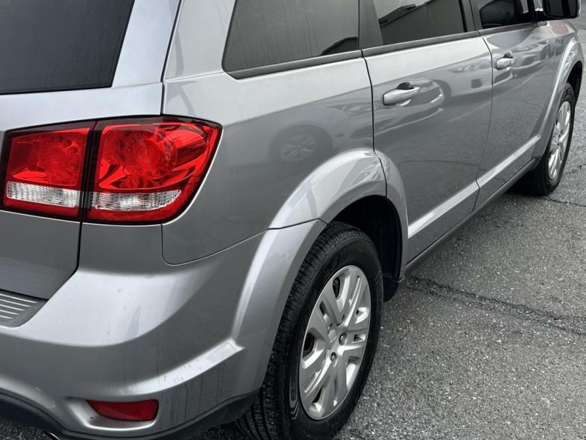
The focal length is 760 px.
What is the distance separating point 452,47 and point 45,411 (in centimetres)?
209

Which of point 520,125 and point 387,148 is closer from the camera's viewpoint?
point 387,148

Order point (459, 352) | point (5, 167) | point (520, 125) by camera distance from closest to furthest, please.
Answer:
1. point (5, 167)
2. point (459, 352)
3. point (520, 125)

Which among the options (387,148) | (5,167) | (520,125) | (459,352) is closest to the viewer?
(5,167)

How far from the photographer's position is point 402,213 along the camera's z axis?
2.76m

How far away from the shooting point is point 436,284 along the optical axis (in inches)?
150

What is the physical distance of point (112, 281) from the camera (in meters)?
1.77

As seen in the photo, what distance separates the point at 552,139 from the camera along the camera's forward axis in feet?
15.7

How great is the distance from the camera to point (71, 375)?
1.79 meters

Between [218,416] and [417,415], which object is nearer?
[218,416]

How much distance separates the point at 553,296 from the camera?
371cm

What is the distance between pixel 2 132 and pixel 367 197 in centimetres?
119

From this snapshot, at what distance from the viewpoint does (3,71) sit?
1.80 m

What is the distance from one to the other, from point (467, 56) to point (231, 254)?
1693mm

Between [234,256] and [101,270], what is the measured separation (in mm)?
344

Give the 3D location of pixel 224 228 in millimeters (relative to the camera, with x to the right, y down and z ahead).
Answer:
(-170, 20, 1880)

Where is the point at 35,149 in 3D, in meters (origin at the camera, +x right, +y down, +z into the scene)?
(-0.60, -0.16, 1.73)

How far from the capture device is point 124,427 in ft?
6.17

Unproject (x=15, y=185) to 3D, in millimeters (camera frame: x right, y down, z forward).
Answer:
(-662, -80, 1766)

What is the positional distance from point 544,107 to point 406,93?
6.51 feet

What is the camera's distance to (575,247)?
169 inches

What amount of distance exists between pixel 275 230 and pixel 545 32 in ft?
9.21

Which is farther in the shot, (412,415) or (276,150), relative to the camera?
(412,415)
